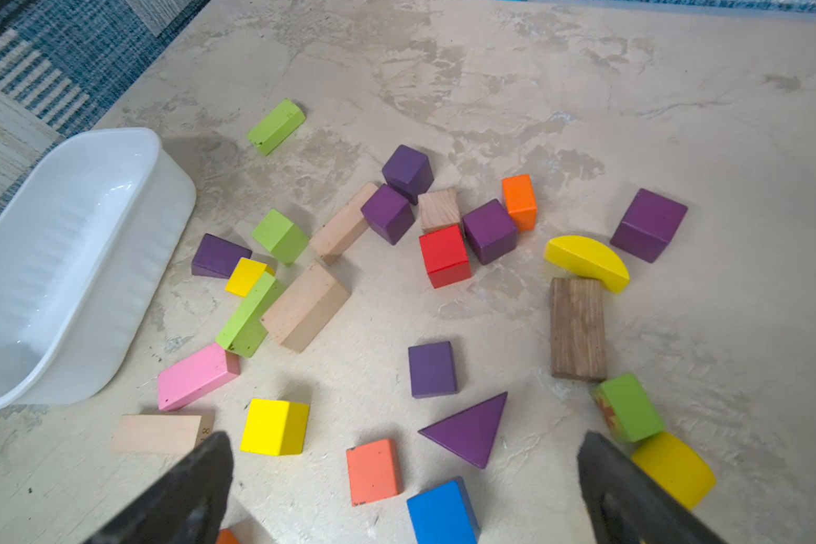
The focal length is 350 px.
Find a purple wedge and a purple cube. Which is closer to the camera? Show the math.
Purple wedge: at (469, 428), depth ≈ 20.3 cm
Purple cube: at (431, 370), depth ≈ 23.5 cm
Depths: 20.3 < 23.5
Closer: purple wedge
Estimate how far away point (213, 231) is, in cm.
35.6
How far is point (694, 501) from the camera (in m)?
0.172
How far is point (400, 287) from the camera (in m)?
0.283
